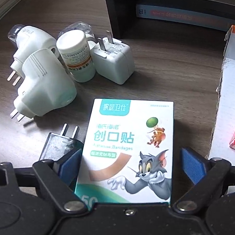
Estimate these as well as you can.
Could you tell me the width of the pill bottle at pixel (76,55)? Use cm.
Side to side, the width of the pill bottle at pixel (76,55) is about 3.0 centimeters.
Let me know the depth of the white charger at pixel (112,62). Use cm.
The image puts the white charger at pixel (112,62) at a depth of 18.4 centimeters.
